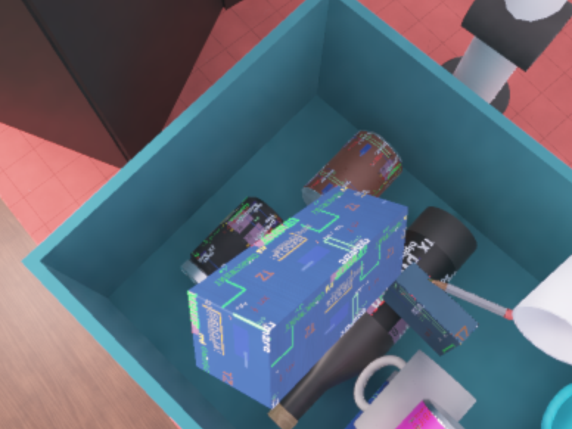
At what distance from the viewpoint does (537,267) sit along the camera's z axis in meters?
0.715

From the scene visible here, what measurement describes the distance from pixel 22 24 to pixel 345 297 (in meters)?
0.334

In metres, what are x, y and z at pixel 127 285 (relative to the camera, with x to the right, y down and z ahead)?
(-0.194, 0.087, 0.730)

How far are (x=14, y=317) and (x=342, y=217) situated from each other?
4.572 ft

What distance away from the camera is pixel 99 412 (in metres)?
1.573

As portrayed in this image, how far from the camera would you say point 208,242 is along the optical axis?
0.685 metres

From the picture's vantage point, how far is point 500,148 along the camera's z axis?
586 millimetres

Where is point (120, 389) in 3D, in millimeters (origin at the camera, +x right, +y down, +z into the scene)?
(-441, 466, 1590)

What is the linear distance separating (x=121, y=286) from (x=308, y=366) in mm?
341

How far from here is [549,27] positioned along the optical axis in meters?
0.586

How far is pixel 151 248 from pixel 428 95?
0.366 m

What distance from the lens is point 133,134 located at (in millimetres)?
703

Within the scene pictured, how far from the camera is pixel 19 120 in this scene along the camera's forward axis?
0.741 metres

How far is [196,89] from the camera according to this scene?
2.658 feet
